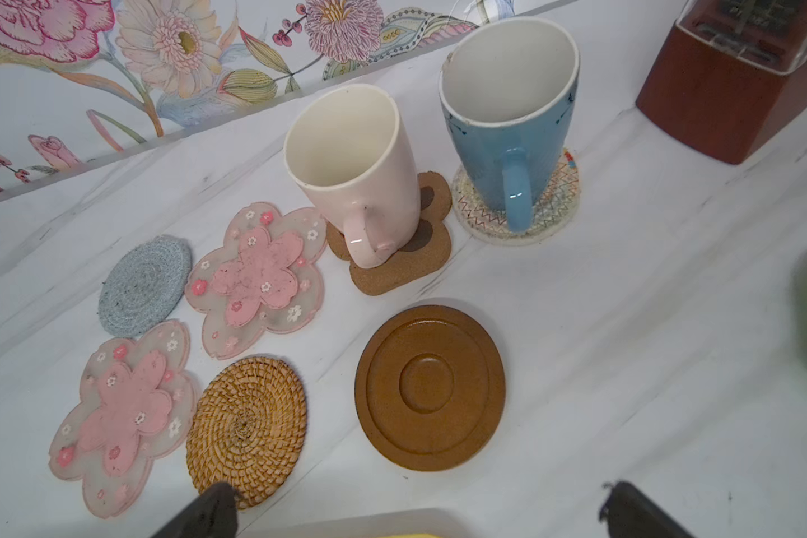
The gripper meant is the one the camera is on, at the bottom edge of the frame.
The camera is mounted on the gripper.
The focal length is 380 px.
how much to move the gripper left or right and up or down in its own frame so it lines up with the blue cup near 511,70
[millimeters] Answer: right 67 mm, then up 96 mm
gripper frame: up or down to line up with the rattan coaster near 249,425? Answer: down
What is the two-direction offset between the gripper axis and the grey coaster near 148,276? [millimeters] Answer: left 274 mm, then down 78 mm
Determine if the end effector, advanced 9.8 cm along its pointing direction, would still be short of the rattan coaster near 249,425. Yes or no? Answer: yes
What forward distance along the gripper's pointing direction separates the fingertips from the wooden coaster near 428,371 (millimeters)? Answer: approximately 158 mm
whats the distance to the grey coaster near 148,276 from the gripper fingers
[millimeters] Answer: approximately 411 mm
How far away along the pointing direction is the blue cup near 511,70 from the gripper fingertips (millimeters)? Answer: approximately 226 mm
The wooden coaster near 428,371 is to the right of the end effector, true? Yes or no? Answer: yes
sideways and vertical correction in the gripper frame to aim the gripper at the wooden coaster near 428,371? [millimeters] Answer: right 11 mm, then down 86 mm
